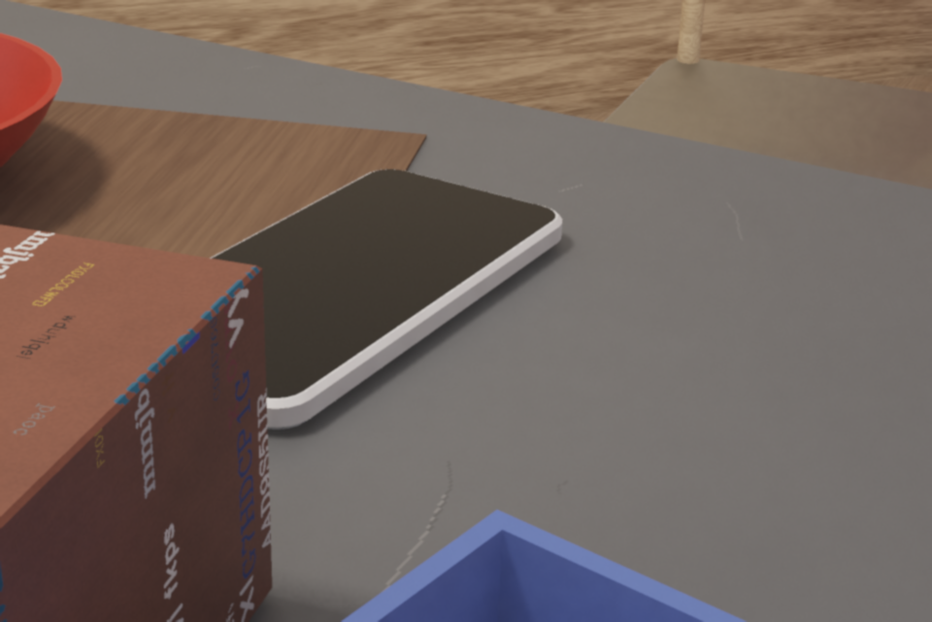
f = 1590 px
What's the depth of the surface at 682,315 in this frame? 17.1 inches
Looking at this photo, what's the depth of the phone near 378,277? 16.9 inches
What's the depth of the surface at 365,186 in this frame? 19.1 inches
